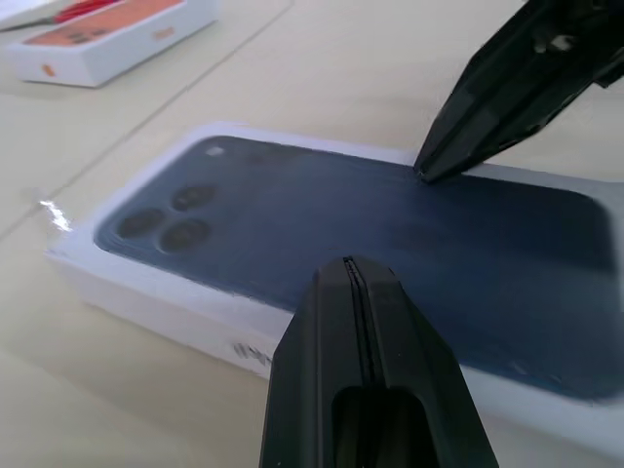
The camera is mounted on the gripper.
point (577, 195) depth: 11.9 cm.
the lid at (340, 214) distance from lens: 12.3 cm.
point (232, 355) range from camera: 11.0 cm.
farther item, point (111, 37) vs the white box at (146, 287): Point (111, 37).
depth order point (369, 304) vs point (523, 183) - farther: Point (523, 183).
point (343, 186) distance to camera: 13.3 cm.
